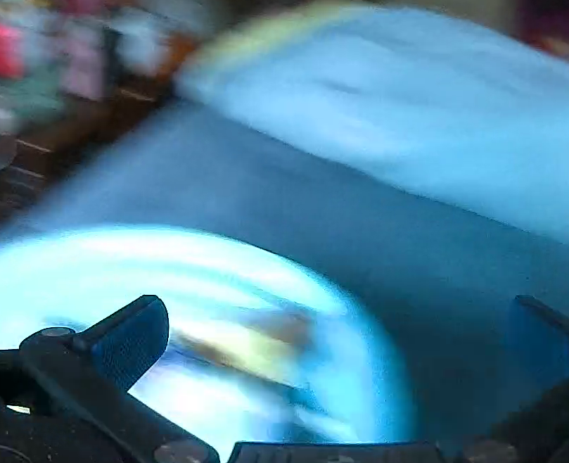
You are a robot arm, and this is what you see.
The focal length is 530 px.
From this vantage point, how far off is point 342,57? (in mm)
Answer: It's about 871 millimeters away.
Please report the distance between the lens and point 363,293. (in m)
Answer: Point 363,293 sits about 0.512 meters away.
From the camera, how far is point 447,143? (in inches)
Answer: Approximately 25.8 inches.
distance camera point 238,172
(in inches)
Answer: Roughly 30.3 inches from the viewpoint.
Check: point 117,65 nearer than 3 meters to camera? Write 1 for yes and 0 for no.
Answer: 1
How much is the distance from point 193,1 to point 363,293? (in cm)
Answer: About 168.2 centimeters apart.
